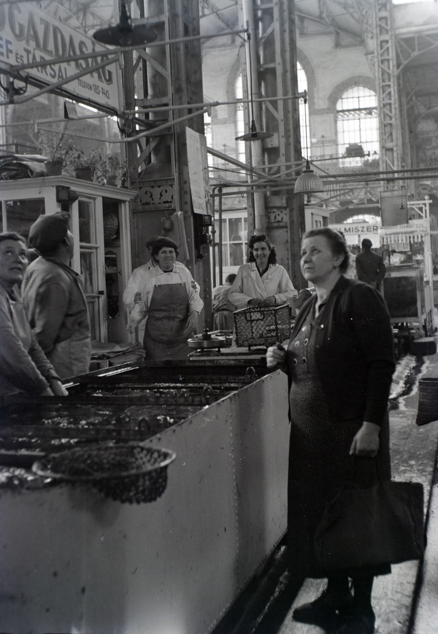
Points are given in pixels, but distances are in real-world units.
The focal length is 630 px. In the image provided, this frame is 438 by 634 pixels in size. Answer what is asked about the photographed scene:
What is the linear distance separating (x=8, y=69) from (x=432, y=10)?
79.0ft

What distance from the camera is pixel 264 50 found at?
40.5 ft

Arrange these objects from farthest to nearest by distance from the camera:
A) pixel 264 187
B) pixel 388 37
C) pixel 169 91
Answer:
pixel 388 37
pixel 264 187
pixel 169 91

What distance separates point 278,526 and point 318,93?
97.4ft

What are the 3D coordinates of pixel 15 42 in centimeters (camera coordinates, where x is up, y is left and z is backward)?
(237, 175, -541)

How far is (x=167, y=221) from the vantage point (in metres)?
7.28

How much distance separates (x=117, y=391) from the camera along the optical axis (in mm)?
3145

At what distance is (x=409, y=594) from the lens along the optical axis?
3.23 m

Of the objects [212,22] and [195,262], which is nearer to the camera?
[195,262]

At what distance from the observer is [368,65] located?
29.5 metres

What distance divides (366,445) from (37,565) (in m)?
1.47

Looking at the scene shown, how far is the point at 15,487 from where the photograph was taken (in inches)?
69.6

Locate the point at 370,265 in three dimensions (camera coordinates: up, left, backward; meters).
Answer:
(1.03, -3.00, -12.41)

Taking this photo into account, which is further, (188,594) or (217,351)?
(217,351)

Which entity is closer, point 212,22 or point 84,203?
point 84,203

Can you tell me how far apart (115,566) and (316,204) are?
14.9m

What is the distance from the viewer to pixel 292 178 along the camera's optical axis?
11367mm

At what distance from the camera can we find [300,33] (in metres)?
30.1

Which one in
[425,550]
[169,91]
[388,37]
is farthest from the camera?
[388,37]

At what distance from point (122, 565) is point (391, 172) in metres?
9.89

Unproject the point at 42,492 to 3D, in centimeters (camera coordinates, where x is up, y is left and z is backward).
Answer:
(-50, 50, -178)

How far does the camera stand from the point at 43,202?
690 cm

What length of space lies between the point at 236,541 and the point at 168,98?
573 cm
